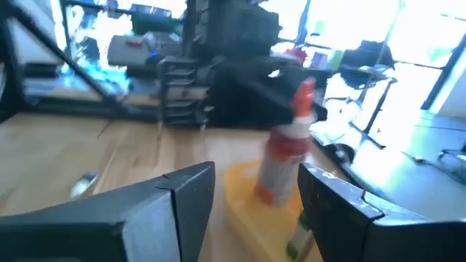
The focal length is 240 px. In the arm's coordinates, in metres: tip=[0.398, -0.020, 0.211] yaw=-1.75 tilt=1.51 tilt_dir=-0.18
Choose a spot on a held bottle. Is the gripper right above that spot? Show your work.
Held bottle: at (283, 156)
Going straight down, the gripper lands: below the picture
Error right in the picture ≈ 0.029 m
Error up in the picture ≈ 0.064 m
Picture right, in the arm's axes = (cos(yaw), sin(yaw)) = (cos(-1.75), sin(-1.75)) = (-0.178, -0.984)
Picture up, in the arm's axes = (-sin(yaw), cos(yaw)) = (0.984, -0.178)
Move = error right · picture right + error up · picture up = 0.029 · (-0.178, -0.984) + 0.064 · (0.984, -0.178) = (0.058, -0.040) m
New position = tip + move = (0.398, -0.020) + (0.058, -0.040) = (0.456, -0.060) m
Length of the move = √(0.058² + (-0.040)²) = 0.070 m
Lined up (within 0.02 m)? 0.070 ≥ 0.02, so no
